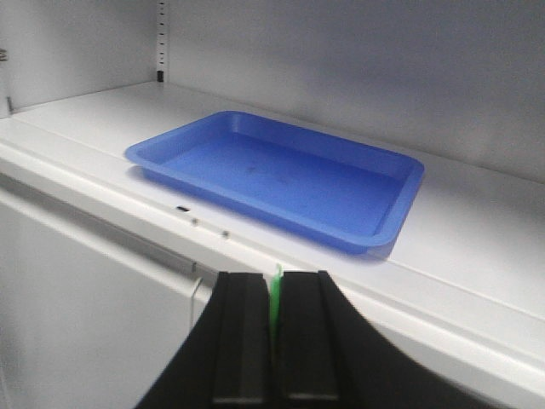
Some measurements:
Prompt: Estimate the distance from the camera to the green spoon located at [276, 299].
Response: 4.0 inches

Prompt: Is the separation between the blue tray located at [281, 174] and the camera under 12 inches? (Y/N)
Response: N

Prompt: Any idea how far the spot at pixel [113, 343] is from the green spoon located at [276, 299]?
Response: 20.6 inches

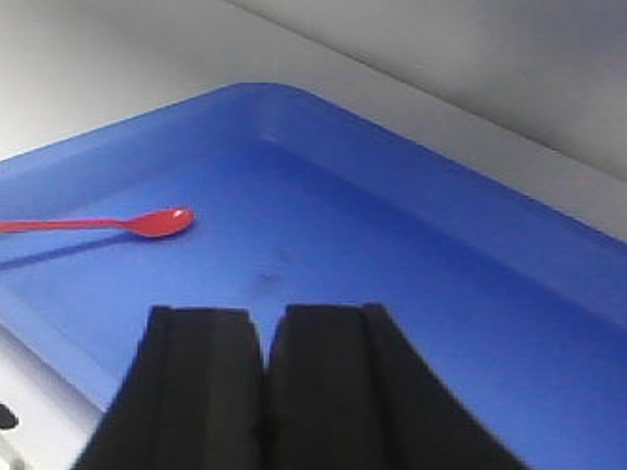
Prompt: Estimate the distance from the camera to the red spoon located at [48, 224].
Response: 16.3 inches

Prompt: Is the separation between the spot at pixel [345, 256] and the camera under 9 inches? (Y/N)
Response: N

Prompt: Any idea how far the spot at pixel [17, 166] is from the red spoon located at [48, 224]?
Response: 1.5 inches

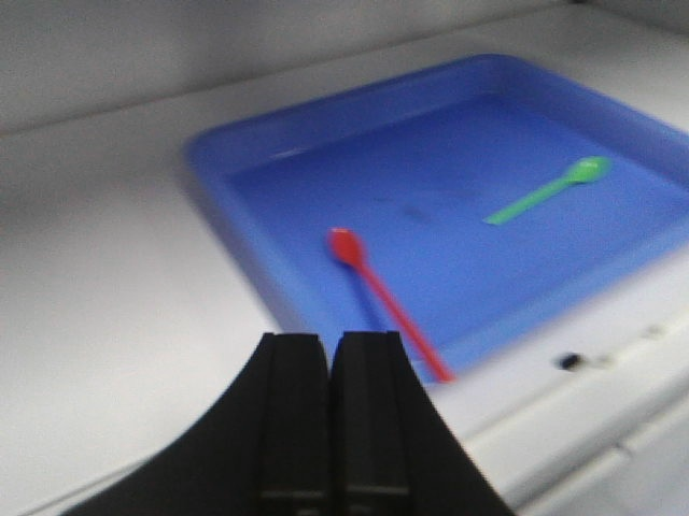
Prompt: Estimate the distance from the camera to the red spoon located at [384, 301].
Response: 11.0 inches

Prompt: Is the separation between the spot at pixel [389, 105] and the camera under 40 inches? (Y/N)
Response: Y

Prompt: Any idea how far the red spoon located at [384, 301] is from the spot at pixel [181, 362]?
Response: 4.4 inches

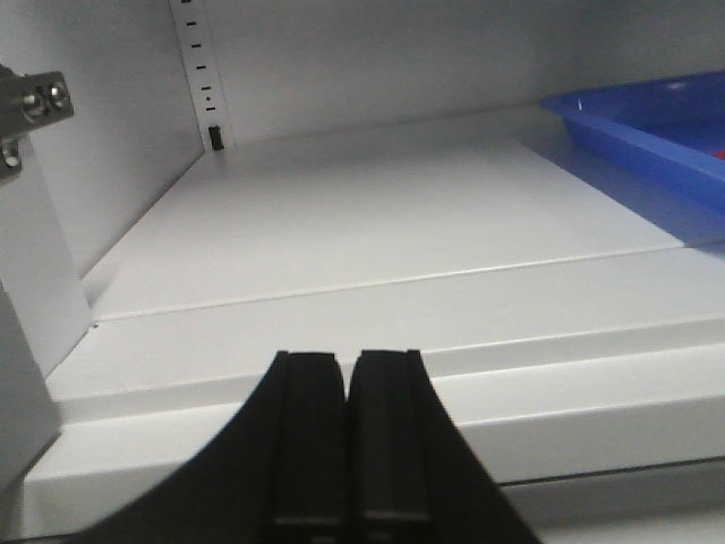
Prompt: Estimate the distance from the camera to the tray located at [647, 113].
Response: 16.0 inches

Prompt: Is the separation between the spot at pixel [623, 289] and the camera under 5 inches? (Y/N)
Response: N

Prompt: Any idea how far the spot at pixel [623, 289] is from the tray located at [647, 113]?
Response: 10.1 inches

